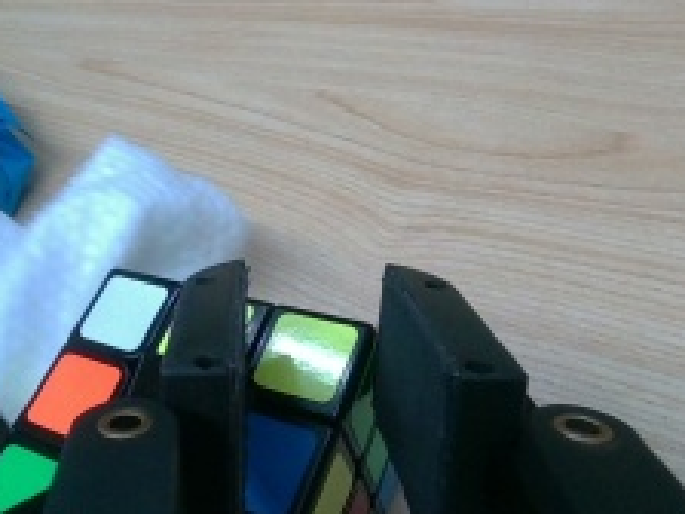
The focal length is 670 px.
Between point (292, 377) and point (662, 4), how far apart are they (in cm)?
19.6

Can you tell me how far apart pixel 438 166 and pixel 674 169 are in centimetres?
6.0

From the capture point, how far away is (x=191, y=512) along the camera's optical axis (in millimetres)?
74

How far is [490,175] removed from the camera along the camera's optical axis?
0.654 ft

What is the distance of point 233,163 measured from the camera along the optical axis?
0.224 meters

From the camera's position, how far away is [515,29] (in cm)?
23.7

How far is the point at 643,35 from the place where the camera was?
0.730 ft

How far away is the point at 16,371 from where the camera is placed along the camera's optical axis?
129 millimetres

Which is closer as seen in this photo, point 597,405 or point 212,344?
point 212,344

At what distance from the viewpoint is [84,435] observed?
0.064m

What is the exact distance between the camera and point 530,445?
0.071 meters

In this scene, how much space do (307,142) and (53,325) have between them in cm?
11.4

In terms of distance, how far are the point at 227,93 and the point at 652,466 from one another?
21.1 centimetres

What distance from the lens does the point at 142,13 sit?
0.974 ft

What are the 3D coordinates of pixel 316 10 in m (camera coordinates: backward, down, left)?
(-0.268, -0.097, 0.011)

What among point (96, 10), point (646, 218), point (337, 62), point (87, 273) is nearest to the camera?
point (87, 273)

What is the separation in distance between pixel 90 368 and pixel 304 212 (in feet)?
0.373

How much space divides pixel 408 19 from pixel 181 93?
0.088m

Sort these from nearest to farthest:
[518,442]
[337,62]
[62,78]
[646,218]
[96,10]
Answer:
1. [518,442]
2. [646,218]
3. [337,62]
4. [62,78]
5. [96,10]

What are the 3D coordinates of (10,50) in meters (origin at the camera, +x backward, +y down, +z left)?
(-0.303, -0.099, 0.159)

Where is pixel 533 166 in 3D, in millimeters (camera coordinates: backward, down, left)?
(-199, -25, -53)

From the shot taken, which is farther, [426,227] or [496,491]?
[426,227]

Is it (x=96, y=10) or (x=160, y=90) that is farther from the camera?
(x=96, y=10)
